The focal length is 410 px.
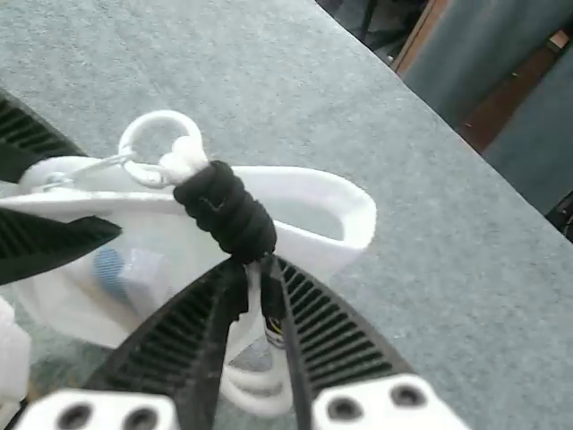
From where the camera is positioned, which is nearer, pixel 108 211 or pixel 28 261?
pixel 28 261

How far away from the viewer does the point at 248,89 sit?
46.7cm

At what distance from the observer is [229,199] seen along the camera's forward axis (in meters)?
0.116

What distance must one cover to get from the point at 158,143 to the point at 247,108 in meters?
0.108

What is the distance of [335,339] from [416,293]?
1.009 ft

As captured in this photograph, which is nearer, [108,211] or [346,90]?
[108,211]

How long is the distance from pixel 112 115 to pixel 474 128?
0.986m

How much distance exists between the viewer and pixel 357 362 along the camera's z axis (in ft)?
0.290

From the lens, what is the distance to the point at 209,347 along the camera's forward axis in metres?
0.095

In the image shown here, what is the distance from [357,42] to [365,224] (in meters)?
0.477

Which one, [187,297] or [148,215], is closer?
[187,297]

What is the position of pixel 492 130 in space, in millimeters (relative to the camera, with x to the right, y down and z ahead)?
(547, -207, 1055)

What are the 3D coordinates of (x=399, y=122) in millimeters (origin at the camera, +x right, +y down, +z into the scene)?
(144, -107, 497)

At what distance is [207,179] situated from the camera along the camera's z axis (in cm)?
11.4

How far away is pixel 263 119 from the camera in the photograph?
44.7cm

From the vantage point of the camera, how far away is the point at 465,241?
0.423 metres

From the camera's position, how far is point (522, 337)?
379mm

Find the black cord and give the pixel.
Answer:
(225, 214)
